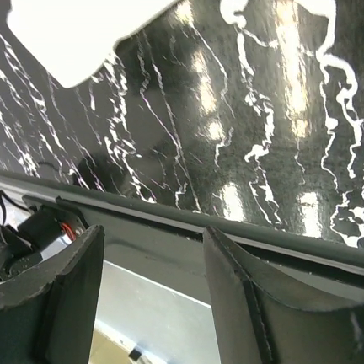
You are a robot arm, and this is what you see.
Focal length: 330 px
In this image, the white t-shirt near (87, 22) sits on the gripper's left.
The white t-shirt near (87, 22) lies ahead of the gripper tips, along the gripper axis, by 6.4 in.
